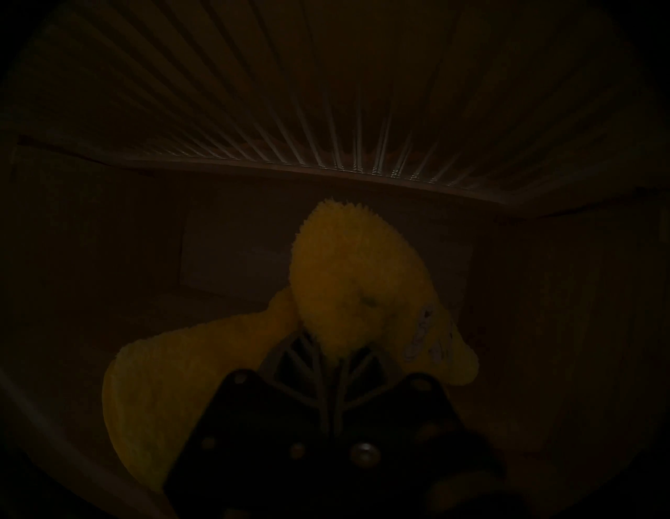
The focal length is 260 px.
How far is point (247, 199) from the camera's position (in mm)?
306

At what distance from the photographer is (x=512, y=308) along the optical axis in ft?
0.631

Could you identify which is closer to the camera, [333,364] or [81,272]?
[333,364]

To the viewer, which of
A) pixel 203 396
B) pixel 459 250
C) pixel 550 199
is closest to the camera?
pixel 203 396

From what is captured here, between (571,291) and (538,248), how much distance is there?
0.050 meters

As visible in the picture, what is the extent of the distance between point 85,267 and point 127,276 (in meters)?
0.053

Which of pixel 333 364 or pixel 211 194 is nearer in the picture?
pixel 333 364

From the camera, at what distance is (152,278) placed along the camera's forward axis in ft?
0.940

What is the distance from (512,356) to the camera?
17.6 centimetres

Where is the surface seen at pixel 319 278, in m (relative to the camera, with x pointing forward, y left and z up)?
(0.102, 0.005, -0.009)

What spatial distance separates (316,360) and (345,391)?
1.7 centimetres

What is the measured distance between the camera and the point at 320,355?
9.4 cm

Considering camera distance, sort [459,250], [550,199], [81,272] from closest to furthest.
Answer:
[550,199], [81,272], [459,250]

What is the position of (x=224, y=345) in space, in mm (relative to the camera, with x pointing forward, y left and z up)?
(94, 41, -34)

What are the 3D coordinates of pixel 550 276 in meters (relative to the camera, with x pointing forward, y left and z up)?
(0.154, -0.150, -0.013)

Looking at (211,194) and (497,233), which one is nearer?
(497,233)

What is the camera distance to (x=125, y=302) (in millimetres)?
250

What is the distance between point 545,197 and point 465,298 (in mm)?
156

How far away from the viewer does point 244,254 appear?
314mm

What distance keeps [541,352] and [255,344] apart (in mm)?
178

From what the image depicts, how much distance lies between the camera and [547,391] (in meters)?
0.132

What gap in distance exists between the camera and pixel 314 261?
0.103m

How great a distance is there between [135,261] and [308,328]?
26.4 centimetres
